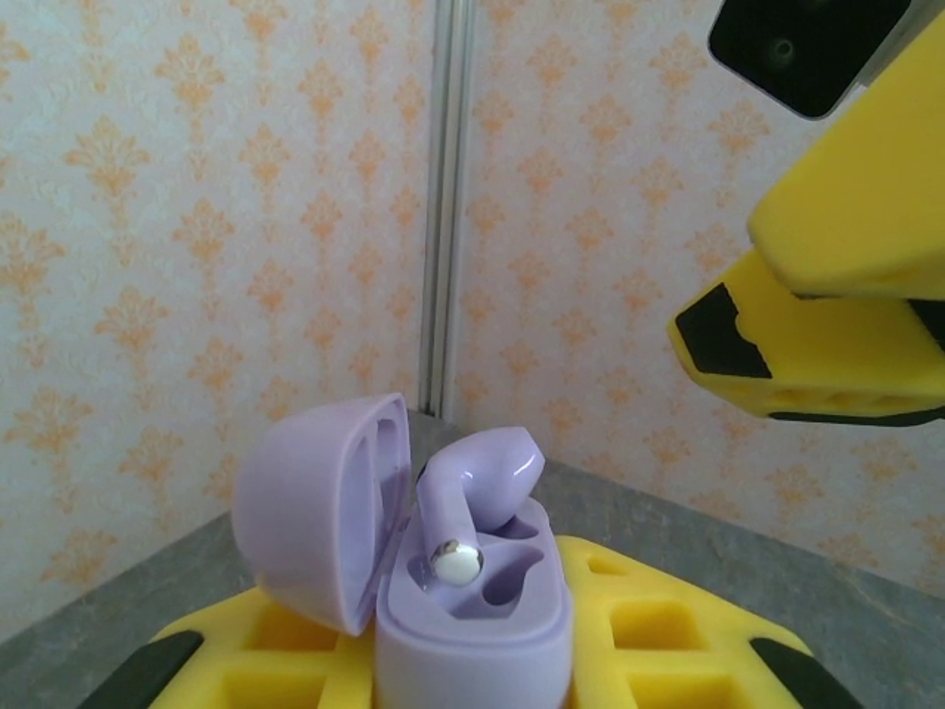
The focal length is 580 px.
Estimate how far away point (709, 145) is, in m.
0.602
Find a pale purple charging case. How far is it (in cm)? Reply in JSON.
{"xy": [327, 520], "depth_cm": 5.5}
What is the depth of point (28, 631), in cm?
44.4
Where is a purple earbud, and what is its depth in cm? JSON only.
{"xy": [474, 486], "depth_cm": 8.0}
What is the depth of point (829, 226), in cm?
8.2
